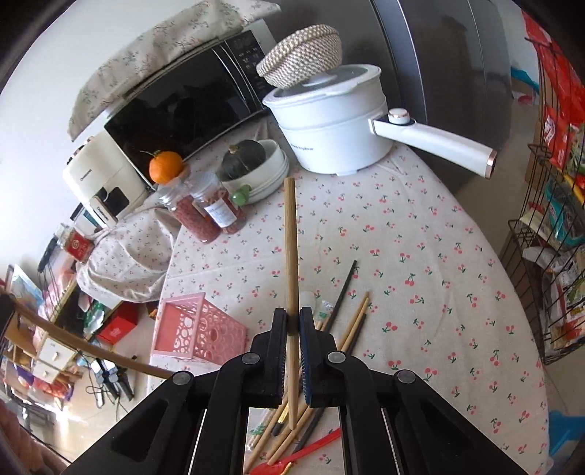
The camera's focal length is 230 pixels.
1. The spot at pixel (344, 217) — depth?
35.1 cm
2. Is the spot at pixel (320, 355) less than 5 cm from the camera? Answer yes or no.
no
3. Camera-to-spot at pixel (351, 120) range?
30.4 cm
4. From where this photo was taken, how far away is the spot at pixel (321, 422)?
19.4 cm
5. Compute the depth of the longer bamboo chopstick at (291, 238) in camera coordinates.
12.0 cm
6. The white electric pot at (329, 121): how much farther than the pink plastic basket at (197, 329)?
9.9 cm
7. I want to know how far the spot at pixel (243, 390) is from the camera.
6.7 cm
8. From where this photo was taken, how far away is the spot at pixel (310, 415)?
20.2 cm
